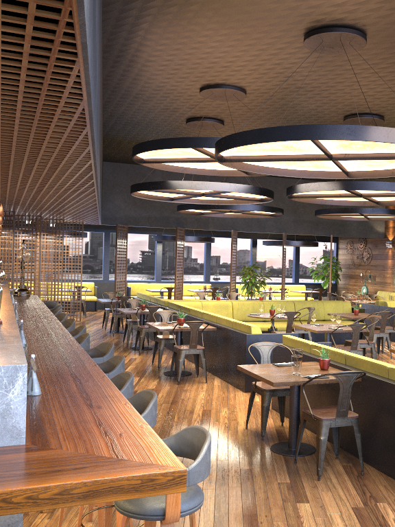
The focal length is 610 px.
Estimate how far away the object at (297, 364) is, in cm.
564.9
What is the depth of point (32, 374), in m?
3.059
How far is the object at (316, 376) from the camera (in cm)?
557.6
